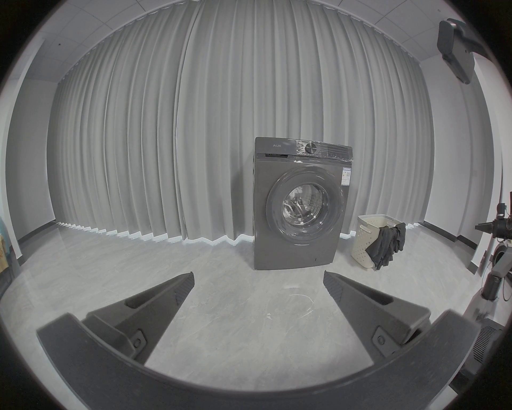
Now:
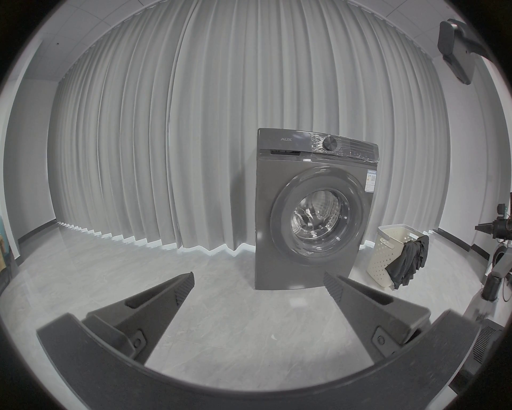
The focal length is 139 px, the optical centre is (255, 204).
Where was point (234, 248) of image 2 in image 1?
[233, 238]
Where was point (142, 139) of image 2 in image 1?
[150, 142]
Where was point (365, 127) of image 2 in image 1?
[347, 131]
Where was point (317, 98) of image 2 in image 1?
[305, 107]
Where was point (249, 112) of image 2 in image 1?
[246, 119]
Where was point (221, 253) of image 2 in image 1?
[222, 243]
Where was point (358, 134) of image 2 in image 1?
[341, 137]
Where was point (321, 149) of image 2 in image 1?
[304, 152]
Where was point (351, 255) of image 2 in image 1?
[334, 238]
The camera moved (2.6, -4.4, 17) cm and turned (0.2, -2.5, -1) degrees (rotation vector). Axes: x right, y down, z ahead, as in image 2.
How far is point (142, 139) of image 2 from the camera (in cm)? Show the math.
In image 1: (150, 142)
Lens distortion: too large to triangulate
Estimated depth ≈ 87.4 cm
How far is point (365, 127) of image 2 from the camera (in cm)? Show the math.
In image 1: (347, 131)
Lens distortion: too large to triangulate
Estimated depth ≈ 82.8 cm
